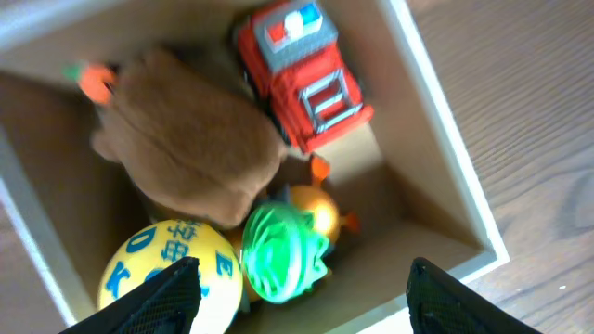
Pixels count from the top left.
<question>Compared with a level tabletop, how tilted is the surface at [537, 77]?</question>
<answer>0 deg</answer>
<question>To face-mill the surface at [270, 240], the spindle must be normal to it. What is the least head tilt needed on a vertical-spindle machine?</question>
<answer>20 deg</answer>
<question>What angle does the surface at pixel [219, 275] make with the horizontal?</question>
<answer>50 deg</answer>
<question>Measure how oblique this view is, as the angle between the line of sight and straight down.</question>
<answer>5 deg</answer>
